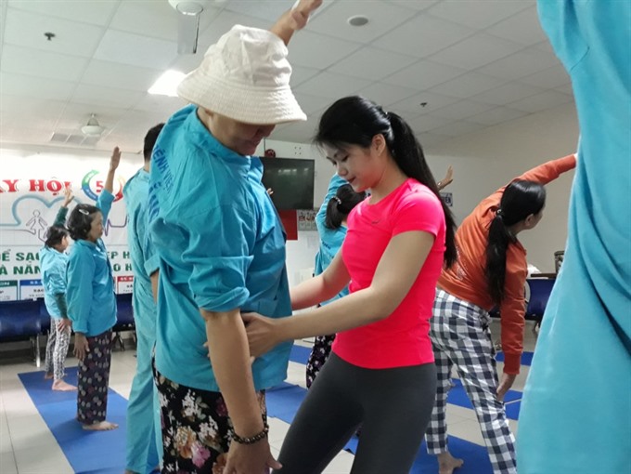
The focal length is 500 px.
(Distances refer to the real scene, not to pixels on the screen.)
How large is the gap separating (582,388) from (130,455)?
2.54 meters

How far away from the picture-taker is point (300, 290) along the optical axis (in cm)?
148

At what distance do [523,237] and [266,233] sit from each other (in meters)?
8.01

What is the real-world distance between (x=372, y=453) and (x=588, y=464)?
73 centimetres

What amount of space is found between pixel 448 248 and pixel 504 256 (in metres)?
0.85

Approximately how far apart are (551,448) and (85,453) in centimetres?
326

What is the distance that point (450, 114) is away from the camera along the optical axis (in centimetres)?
741

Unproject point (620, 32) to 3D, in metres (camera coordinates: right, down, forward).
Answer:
(0.31, -0.21, 0.51)

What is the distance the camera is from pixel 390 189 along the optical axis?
134cm

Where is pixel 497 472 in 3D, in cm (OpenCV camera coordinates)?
(75, 97, 205)

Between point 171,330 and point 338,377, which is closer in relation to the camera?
point 171,330

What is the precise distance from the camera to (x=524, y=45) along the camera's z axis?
16.4 feet

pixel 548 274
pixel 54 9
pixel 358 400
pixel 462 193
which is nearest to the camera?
pixel 358 400

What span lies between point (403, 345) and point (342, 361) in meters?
0.18

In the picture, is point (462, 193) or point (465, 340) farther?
point (462, 193)

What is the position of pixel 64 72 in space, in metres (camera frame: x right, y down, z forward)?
(-2.62, -1.71, 5.20)

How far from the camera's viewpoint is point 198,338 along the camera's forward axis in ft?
3.31

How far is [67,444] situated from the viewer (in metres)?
3.28

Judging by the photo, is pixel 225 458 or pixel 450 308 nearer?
pixel 225 458

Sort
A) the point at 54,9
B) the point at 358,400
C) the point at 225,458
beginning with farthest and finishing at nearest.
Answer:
the point at 54,9
the point at 358,400
the point at 225,458

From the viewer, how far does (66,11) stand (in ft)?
13.1

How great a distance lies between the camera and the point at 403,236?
3.86 ft

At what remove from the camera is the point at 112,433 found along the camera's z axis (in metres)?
3.44
